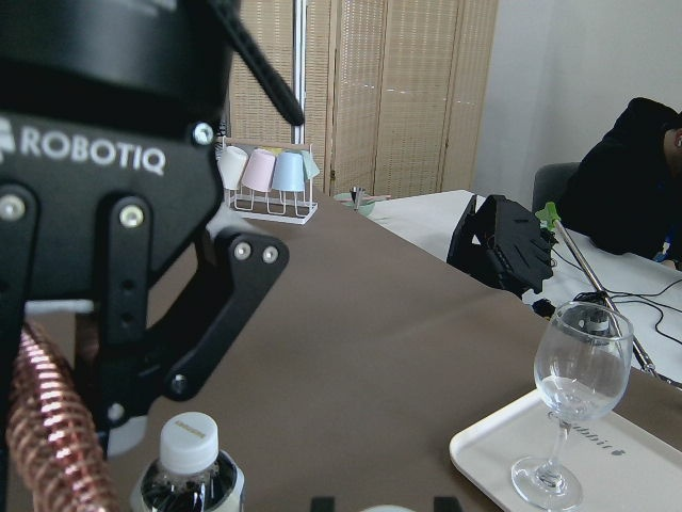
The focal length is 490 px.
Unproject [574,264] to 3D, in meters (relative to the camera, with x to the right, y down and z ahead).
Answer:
(0.610, 0.025, 1.292)

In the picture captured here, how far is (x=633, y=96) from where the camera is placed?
96.82 inches

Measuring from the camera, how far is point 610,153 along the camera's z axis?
141.7 cm

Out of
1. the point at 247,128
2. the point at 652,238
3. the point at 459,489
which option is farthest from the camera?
the point at 247,128

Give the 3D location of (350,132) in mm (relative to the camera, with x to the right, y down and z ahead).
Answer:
(33, -513, 2079)

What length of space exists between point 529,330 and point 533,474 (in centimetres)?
30.8

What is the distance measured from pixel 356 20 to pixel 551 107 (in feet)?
4.745

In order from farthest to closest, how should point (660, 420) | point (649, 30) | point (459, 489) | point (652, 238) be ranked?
point (649, 30)
point (652, 238)
point (660, 420)
point (459, 489)

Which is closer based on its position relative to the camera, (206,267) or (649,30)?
(206,267)

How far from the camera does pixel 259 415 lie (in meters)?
0.585

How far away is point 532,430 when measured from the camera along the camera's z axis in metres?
0.578

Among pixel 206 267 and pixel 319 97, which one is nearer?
pixel 206 267

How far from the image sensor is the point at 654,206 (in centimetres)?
133.9

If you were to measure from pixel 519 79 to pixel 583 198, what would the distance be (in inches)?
69.88

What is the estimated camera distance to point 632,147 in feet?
4.547

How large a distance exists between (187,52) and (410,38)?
90.19 inches

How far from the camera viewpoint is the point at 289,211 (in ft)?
4.057

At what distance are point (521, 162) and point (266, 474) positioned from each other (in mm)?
2924

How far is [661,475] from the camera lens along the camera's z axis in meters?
0.523

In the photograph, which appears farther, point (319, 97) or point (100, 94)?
point (319, 97)

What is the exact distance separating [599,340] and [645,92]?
8.312ft

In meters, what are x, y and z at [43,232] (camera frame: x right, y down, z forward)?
(-0.074, -0.006, 0.121)

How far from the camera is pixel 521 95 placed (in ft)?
9.745
